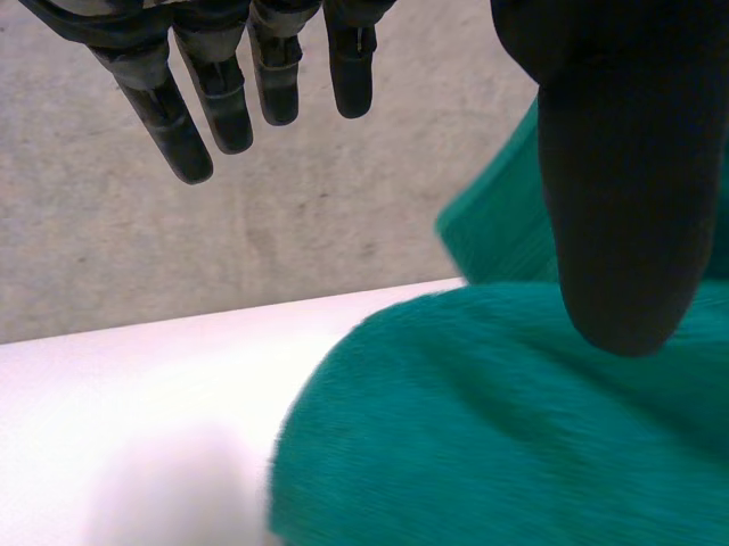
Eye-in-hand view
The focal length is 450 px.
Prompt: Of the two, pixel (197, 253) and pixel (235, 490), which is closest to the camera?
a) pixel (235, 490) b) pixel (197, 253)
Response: a

